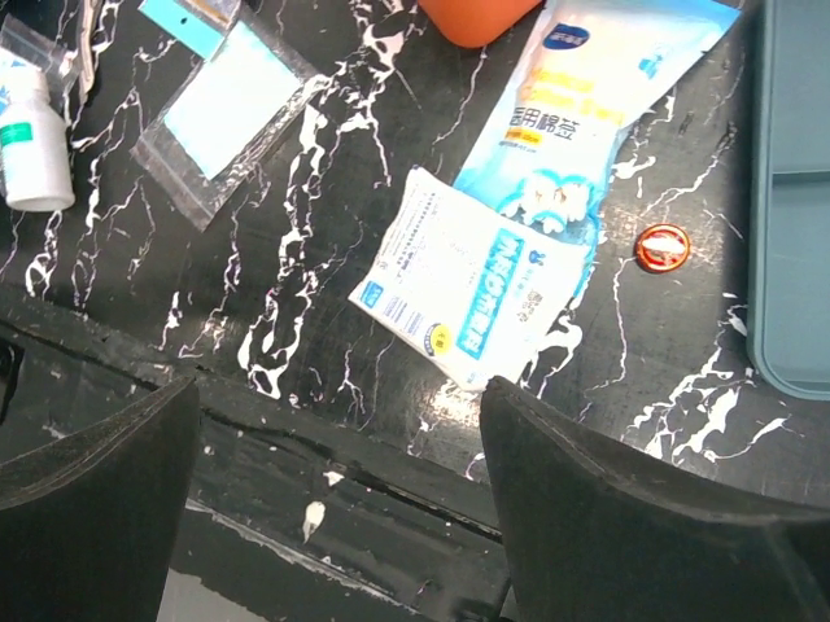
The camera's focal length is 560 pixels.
Identify the smaller object in real life: the small orange disc or the white packet at (468, 284).
the small orange disc
Pretend the robot grabs the blue-white packet at (610, 51) and brings it to the white packet at (468, 284). Does the gripper carry it left or right in the frame?
left
Seen from the wrist camera, is moving the small orange disc toward the white packet at (468, 284) a move to the right or to the left?
left
